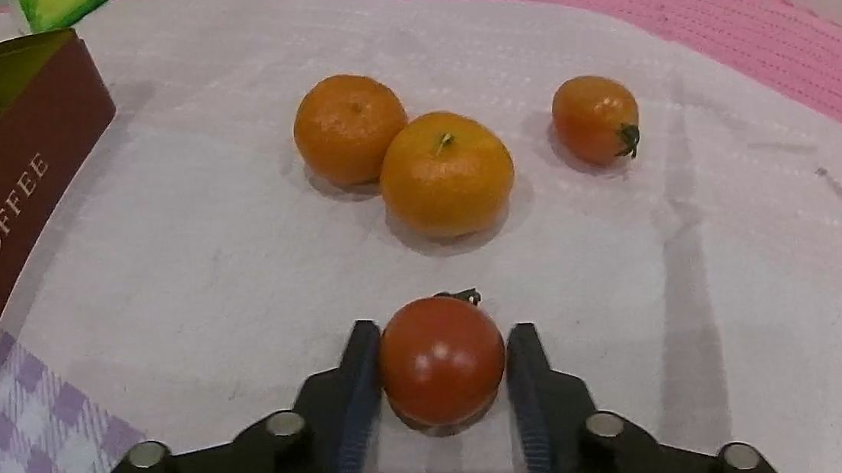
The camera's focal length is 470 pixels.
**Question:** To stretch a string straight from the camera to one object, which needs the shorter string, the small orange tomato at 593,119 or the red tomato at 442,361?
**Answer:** the red tomato

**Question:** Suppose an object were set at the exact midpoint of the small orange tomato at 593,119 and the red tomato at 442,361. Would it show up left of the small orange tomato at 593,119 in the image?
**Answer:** yes

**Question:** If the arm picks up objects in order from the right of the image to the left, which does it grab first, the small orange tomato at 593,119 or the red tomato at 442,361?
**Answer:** the small orange tomato

